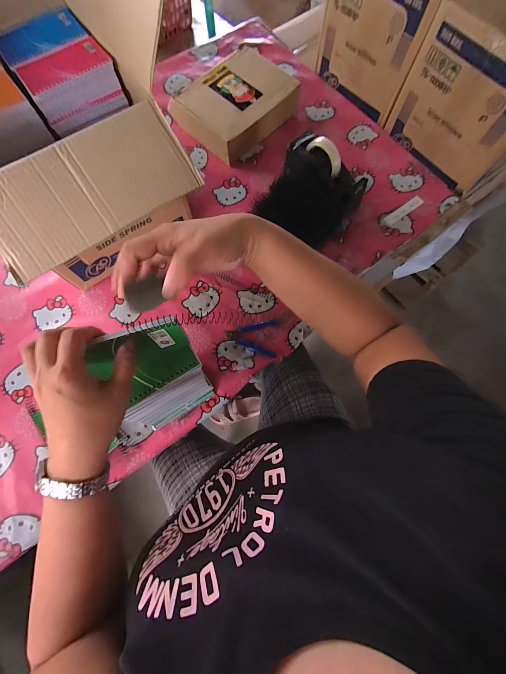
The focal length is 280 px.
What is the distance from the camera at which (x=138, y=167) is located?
398 millimetres

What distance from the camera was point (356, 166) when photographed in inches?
28.58

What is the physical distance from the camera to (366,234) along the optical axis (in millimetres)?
673

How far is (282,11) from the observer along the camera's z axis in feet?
4.147

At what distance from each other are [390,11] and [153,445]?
3.374ft

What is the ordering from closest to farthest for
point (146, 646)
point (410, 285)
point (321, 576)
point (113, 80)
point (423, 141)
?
point (321, 576) < point (146, 646) < point (113, 80) < point (423, 141) < point (410, 285)

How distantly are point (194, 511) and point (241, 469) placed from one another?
0.066m

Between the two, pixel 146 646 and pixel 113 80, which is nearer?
pixel 146 646

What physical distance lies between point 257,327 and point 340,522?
1.450 feet

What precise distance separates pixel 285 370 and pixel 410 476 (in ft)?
1.539

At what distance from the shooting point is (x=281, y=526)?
0.236 metres

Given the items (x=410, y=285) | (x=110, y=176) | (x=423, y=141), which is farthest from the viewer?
(x=410, y=285)

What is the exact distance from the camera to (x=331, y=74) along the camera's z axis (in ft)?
2.533

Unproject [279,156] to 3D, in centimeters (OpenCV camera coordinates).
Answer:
(6.7, -46.6, 71.5)

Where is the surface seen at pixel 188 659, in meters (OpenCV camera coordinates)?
(-0.045, 0.228, 0.196)

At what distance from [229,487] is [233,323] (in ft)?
1.215

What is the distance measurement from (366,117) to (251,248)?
2.477 feet

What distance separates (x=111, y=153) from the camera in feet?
1.281

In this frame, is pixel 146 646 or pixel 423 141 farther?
pixel 423 141

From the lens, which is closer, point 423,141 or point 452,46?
point 452,46

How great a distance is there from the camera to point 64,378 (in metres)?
0.241

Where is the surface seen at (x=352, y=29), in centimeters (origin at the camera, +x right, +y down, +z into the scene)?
(23.8, -73.6, 66.5)

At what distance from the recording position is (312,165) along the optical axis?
0.636m
